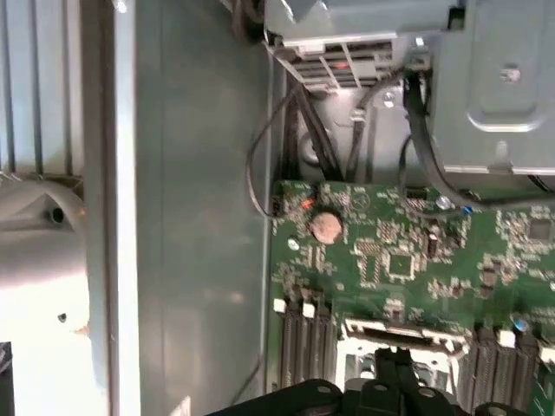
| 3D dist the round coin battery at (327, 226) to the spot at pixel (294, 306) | 2.3 in. |
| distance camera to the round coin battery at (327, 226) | 8.8 in. |
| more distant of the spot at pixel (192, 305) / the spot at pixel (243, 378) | The spot at pixel (243, 378). |
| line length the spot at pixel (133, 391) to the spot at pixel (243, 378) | 4.9 in. |
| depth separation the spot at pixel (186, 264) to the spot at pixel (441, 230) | 2.6 in. |
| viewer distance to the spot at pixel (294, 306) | 9.0 in. |
